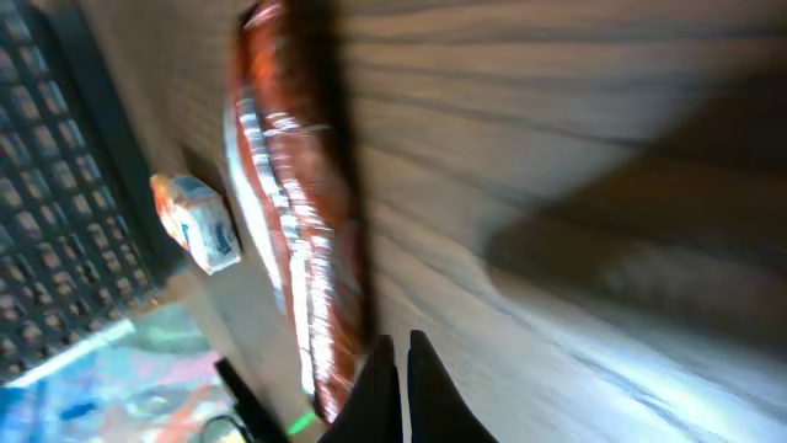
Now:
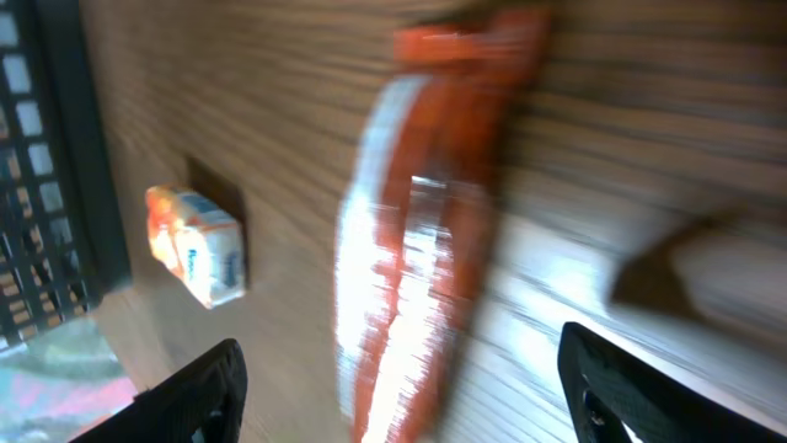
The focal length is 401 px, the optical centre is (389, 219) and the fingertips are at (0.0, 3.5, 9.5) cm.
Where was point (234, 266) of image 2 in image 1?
[223, 235]
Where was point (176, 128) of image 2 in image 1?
[167, 121]
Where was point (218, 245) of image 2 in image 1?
[202, 217]
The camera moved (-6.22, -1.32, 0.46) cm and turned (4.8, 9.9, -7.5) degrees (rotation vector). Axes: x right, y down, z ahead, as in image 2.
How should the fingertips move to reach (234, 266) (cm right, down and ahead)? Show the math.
Same point in image 1: (223, 235)
Lens distortion: small
Corrected for the turn = (223, 235) rotated by (-4.8, -9.9, 7.5) degrees = (131, 243)
Shift in x = 131 - 234 = -103 px
Pixels from centre = 131 - 389 = -258 px
Depth = (focal length * move right - pixels from centre * move ahead) / shift = (401 * (-6.22) - (-258) * 0.46) / (-103) = (-2494.22 - (-118.68)) / (-103) = -2375.54 / (-103) = 23.1 cm
Right of the camera = (x - centre x) * depth / focal length = (234 - 389) * 23.1 / 401 = -8.9 cm
Down from the camera = (y - centre y) * depth / focal length = (266 - 219) * 23.1 / 401 = 2.7 cm
From the fingertips = (right, down, depth) - fingertips = (-8.9, 2.7, 23.1) - (0.0, 3.5, 9.5) = (-8.9, -0.8, 13.6) cm
Between the fingers? no
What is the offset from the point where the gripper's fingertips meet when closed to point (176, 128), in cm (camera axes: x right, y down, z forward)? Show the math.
Same point in image 1: (167, 121)
Lens distortion: small
Corrected for the turn = (167, 121) rotated by (-4.8, -9.9, 7.5) degrees = (87, 111)
Shift in x = 87 - 176 = -89 px
Pixels from centre = 87 - 389 = -302 px
Depth = (focal length * move right - pixels from centre * move ahead) / shift = (401 * (-6.22) - (-302) * 0.46) / (-89) = (-2494.22 - (-138.92)) / (-89) = -2355.3 / (-89) = 26.5 cm
Right of the camera ~ -14.3 cm
Down from the camera ~ -6.1 cm
From the fingertips = (right, down, depth) - fingertips = (-14.3, -6.1, 26.5) - (0.0, 3.5, 9.5) = (-14.3, -9.6, 17.0) cm
Between the fingers? no
